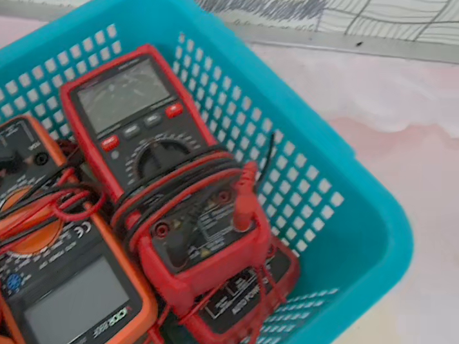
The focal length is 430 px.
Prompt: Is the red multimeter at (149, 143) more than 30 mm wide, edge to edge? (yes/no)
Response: Yes

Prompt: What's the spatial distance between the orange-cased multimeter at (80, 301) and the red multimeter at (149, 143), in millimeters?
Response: 100

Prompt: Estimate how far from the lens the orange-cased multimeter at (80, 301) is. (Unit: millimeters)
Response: 255

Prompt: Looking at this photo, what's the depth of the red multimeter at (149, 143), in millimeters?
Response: 277

